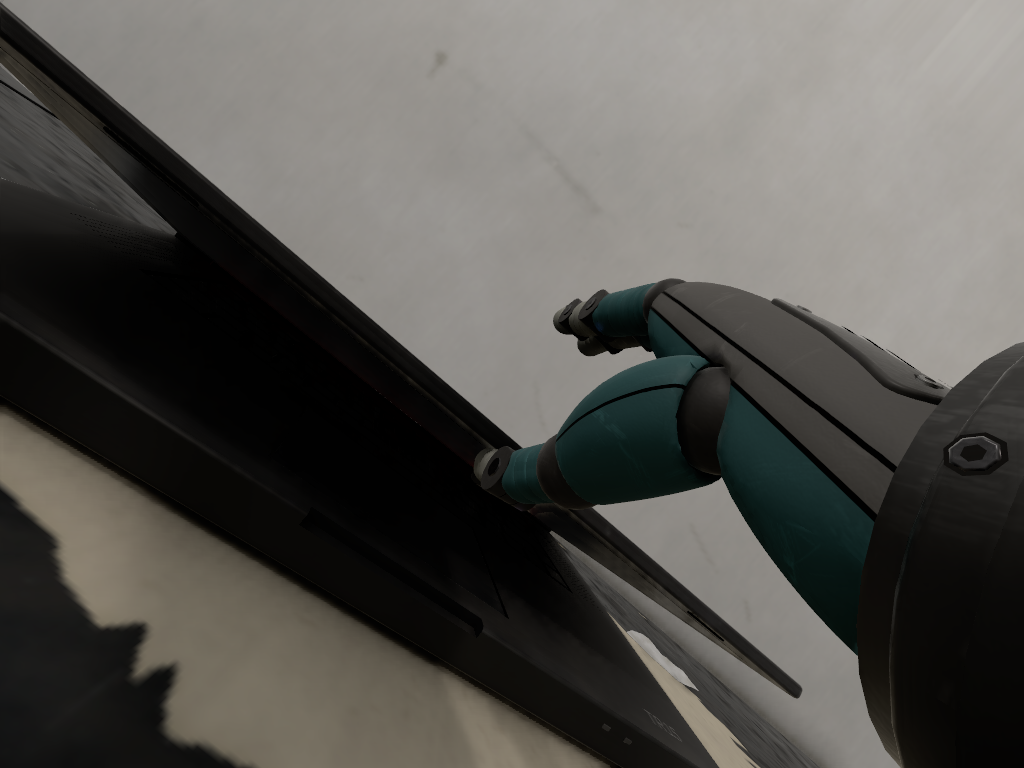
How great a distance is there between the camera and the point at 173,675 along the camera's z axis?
86mm

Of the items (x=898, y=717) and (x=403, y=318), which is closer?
(x=898, y=717)

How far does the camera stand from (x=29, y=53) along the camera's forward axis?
0.099 metres

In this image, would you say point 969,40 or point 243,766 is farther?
point 969,40

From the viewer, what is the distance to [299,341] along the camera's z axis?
1.045 ft

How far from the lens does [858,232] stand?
59.9 centimetres

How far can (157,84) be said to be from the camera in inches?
21.18

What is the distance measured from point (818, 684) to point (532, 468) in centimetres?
72.4

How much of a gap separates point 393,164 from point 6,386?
0.527m

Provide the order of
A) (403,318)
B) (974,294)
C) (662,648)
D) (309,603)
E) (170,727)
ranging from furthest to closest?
(974,294), (403,318), (662,648), (309,603), (170,727)

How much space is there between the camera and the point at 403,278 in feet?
1.826

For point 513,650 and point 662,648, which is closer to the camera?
point 513,650

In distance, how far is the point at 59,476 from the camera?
104 millimetres

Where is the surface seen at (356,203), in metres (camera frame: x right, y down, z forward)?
(-0.191, -0.221, 0.553)

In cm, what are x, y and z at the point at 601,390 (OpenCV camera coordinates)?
(1.8, 0.1, 9.0)

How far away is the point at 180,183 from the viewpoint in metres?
0.111

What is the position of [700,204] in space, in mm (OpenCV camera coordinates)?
(244, -232, 584)

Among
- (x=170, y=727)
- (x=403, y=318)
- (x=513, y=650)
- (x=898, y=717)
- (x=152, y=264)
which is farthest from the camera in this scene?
(x=403, y=318)

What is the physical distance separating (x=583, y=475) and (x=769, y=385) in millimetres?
40

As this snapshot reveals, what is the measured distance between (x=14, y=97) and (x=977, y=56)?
3.652 ft

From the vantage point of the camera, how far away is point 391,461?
0.777 ft

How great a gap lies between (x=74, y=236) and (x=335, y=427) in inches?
4.84
